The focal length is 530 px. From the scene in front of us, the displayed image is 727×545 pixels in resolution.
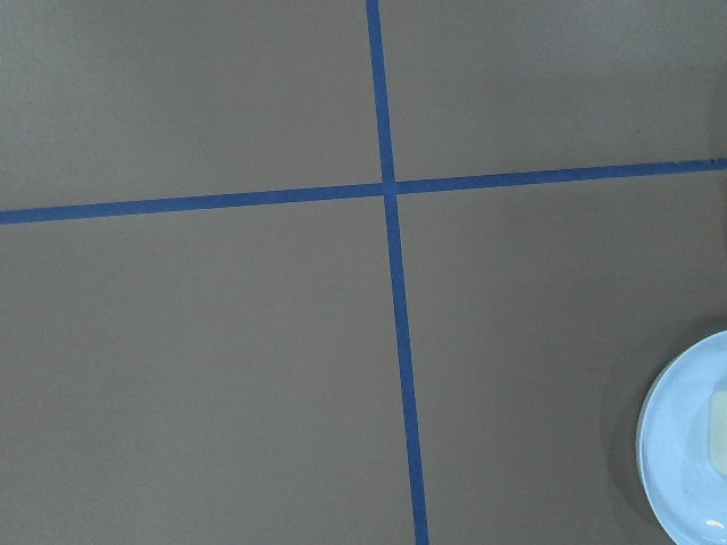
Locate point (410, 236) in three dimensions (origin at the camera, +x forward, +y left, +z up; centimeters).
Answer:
(40.7, -3.6, 2.9)

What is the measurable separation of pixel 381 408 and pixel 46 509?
0.832 feet

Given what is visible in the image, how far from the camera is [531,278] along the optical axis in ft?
1.345

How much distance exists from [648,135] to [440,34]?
185 millimetres

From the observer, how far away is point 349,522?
390 mm

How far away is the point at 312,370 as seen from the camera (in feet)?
1.301

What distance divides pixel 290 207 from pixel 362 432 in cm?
17.9

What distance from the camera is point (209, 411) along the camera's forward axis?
391 millimetres

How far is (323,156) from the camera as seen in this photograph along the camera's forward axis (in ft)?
1.337

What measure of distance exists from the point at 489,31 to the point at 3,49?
1.235ft

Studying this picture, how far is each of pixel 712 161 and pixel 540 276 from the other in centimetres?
17.2

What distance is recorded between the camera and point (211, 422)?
0.390m

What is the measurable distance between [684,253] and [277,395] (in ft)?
1.106

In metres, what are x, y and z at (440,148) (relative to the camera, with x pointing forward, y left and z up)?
(0.413, -0.060, 0.099)

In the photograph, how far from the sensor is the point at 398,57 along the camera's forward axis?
41.5cm

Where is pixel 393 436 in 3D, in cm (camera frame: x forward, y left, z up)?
(39.6, -2.3, -12.2)

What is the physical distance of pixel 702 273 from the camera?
41.7cm

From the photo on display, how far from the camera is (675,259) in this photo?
417 millimetres
